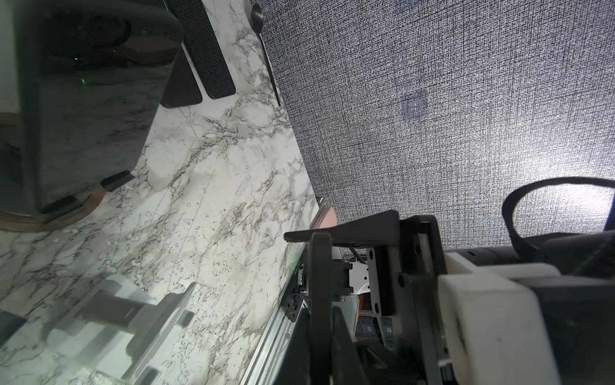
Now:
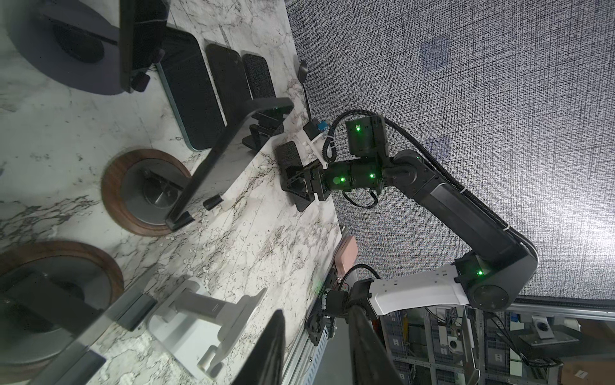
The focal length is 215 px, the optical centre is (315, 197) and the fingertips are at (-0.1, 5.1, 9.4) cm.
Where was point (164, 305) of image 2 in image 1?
[69, 315]
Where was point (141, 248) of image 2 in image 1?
[20, 248]
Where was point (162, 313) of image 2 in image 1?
[64, 326]
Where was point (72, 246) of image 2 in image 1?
out of view
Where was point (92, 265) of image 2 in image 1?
out of view
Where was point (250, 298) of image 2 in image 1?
[176, 296]
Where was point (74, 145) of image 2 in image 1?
out of view
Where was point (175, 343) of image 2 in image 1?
[95, 355]
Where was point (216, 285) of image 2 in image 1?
[154, 279]
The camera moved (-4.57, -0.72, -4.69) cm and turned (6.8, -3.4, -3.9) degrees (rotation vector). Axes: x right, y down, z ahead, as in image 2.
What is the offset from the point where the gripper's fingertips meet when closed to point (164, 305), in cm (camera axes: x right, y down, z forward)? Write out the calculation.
Same point in image 1: (69, 315)
Lens distortion: small
Without the rotation = (69, 315) rotated by (-6.8, 3.4, 3.9) degrees = (73, 324)
Shift in x = 73 - 164 = -91 px
Pixels from centre = 73 - 315 = -242 px
Depth = (focal length * move right - pixels from centre * move ahead) / shift = (215 * (-4.57) - (-242) * (-4.69)) / (-91) = (-982.55 - 1134.98) / (-91) = -2117.53 / (-91) = 23.3 cm
Right of the camera ≈ -16.5 cm
Down from the camera ≈ 10.9 cm
Offset = (right, down, depth) - fingertips = (-16.5, 10.9, 23.3) - (-0.1, 5.1, 9.4) = (-16.4, 5.8, 13.9) cm
Between the fingers? no
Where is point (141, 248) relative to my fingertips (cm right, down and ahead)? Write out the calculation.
Same point in image 1: (20, 248)
Lens distortion: small
Without the rotation = (20, 248) rotated by (-6.8, 3.4, 3.9) degrees = (43, 252)
Shift in x = 43 - 141 = -98 px
Pixels from centre = 43 - 315 = -272 px
Depth = (focal length * move right - pixels from centre * move ahead) / shift = (215 * (-4.57) - (-272) * (-4.69)) / (-98) = (-982.55 - 1275.68) / (-98) = -2258.23 / (-98) = 23.0 cm
Right of the camera ≈ -18.7 cm
Down from the camera ≈ 5.1 cm
Offset = (right, down, depth) - fingertips = (-18.7, 5.1, 23.0) - (-0.1, 5.1, 9.4) = (-18.6, 0.0, 13.6) cm
Between the fingers? no
